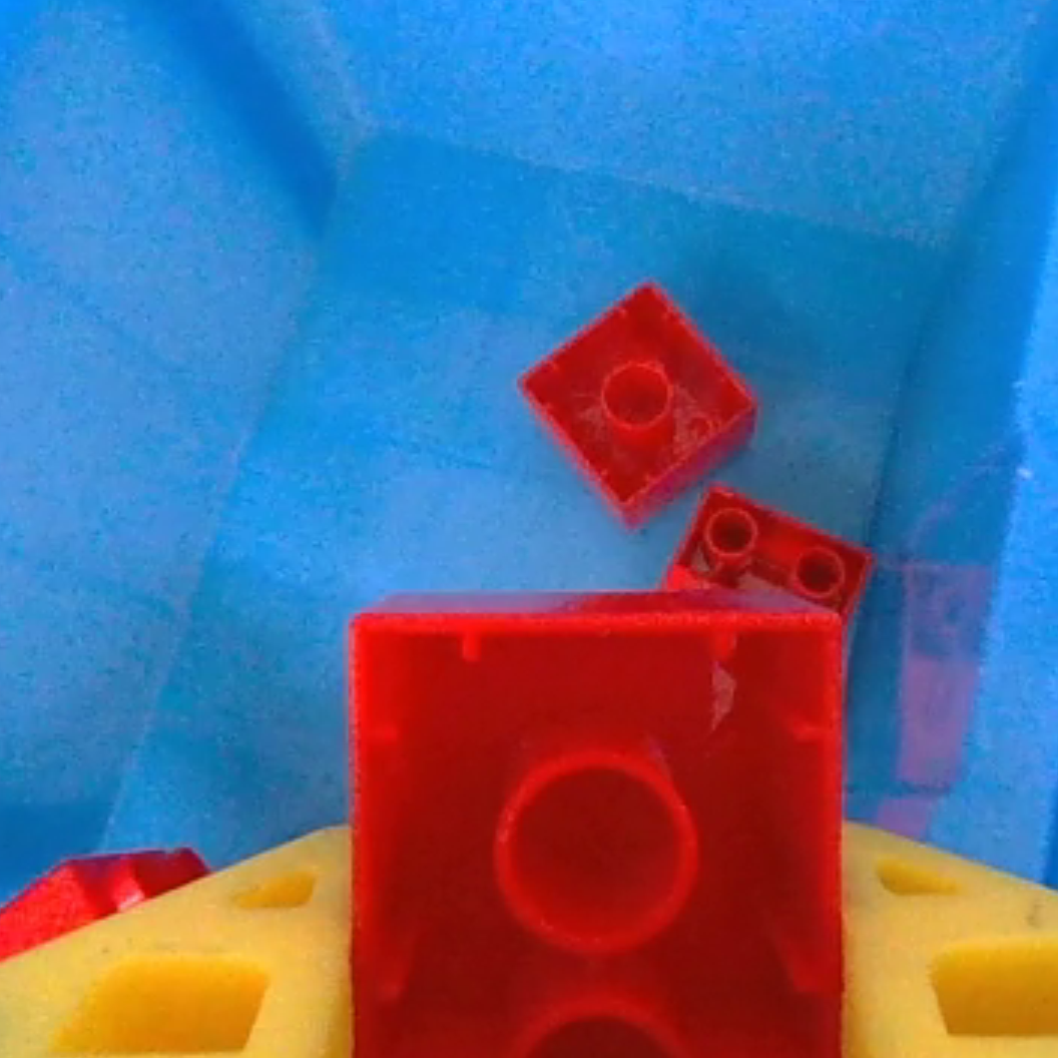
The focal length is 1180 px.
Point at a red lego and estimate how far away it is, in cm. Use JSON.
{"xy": [599, 927], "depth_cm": 6.9}
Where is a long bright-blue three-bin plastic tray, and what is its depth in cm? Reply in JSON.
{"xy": [1002, 70], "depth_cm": 17.8}
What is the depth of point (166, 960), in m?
0.070
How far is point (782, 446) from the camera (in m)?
0.227
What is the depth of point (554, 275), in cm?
24.1
